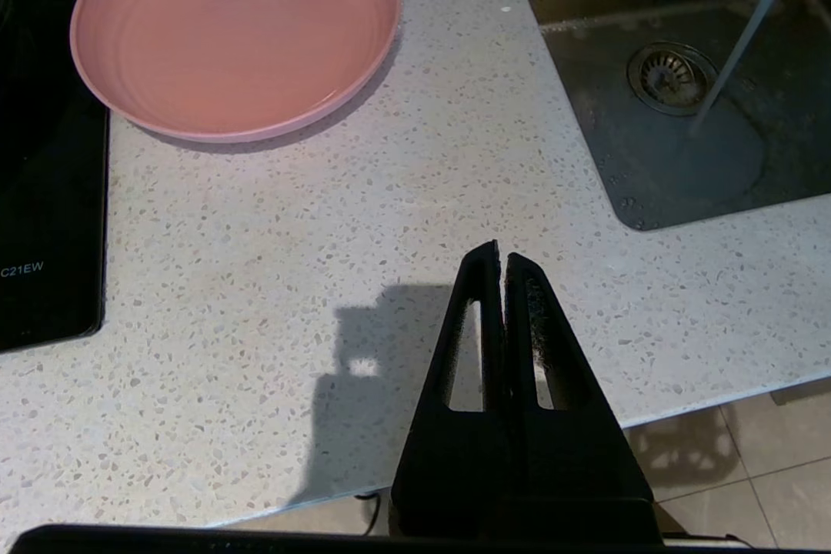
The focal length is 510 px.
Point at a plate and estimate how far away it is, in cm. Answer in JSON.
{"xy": [231, 65], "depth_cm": 33.6}
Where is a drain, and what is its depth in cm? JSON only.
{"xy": [666, 70], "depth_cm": 64.2}
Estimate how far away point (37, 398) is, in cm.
25.7
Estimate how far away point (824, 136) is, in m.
0.596
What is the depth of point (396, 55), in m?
0.348
